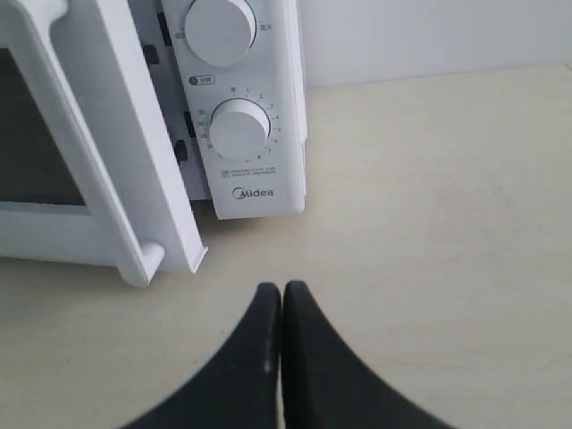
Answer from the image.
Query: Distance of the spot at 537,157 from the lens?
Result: Close to 18.1 in.
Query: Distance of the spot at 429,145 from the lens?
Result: Close to 19.9 in.
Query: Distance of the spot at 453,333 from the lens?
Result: Close to 11.9 in.
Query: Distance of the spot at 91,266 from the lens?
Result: Close to 15.8 in.
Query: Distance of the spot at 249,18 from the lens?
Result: Close to 11.2 in.
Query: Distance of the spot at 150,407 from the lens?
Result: Close to 11.2 in.
